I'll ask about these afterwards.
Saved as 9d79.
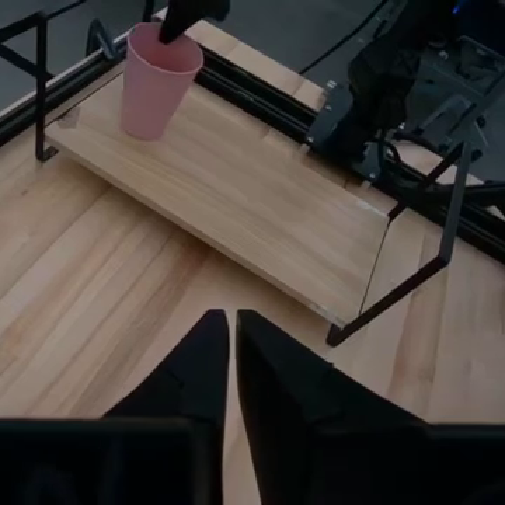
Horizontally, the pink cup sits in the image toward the left.
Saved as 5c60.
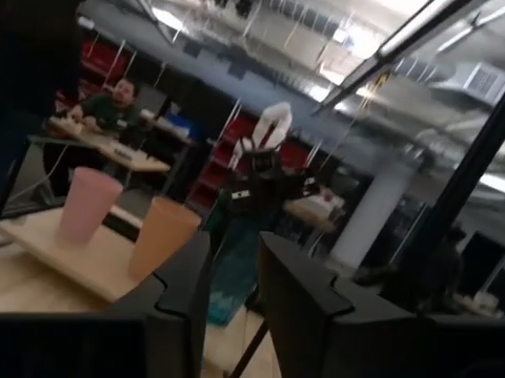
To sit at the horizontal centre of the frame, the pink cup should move right.
